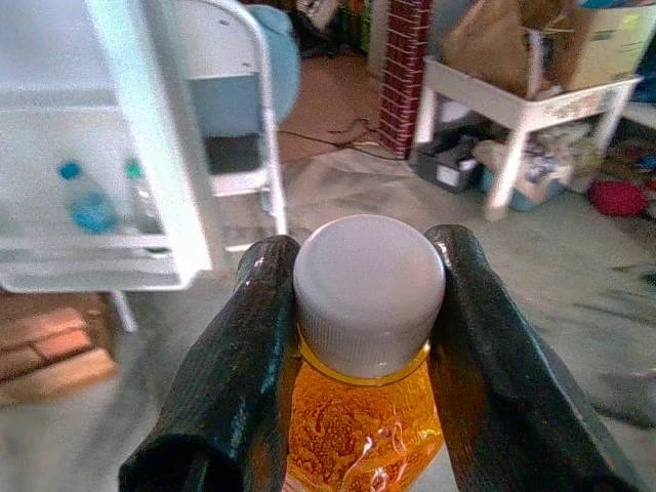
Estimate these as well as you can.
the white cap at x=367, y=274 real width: 2.6 centimeters
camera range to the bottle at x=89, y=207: 70.3 centimeters
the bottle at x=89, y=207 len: 12.6 centimeters
